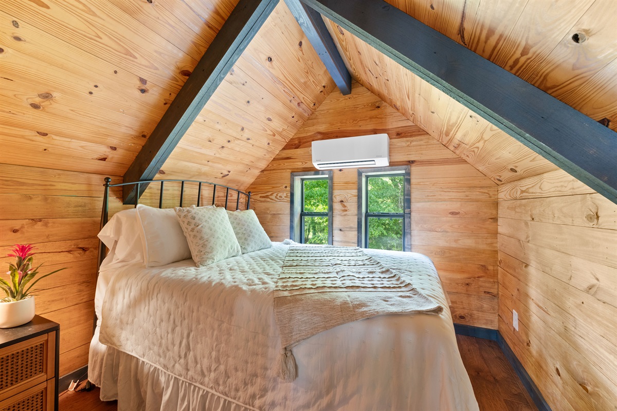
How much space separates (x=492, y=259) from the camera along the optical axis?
2.56m

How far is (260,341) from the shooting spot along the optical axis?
1173 millimetres

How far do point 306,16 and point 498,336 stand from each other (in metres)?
3.17

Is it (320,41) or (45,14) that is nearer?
(45,14)

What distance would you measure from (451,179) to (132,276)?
283 centimetres

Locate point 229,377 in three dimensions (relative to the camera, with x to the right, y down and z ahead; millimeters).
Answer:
(-368, 804, 1232)

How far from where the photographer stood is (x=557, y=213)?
4.91 feet

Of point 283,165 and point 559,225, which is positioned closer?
point 559,225

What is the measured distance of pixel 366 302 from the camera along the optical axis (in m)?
1.12

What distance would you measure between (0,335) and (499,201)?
11.6ft

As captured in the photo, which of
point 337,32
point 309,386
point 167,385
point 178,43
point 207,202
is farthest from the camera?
point 207,202

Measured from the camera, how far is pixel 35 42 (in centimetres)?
125

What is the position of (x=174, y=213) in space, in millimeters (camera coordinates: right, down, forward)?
(-1040, 62, 2047)

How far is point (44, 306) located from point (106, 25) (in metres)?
1.77

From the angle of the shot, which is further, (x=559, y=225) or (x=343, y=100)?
(x=343, y=100)

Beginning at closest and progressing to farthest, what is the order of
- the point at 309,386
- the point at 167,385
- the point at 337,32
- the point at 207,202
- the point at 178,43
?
the point at 309,386
the point at 167,385
the point at 178,43
the point at 337,32
the point at 207,202

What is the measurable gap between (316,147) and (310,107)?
0.56 meters

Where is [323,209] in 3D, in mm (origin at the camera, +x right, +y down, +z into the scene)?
(195, 50, 3404)

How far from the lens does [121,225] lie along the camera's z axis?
1.85m

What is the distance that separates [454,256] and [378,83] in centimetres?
188

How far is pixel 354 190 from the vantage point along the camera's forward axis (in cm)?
312

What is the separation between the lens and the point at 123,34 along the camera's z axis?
4.77 ft

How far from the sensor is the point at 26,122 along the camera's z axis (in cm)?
149
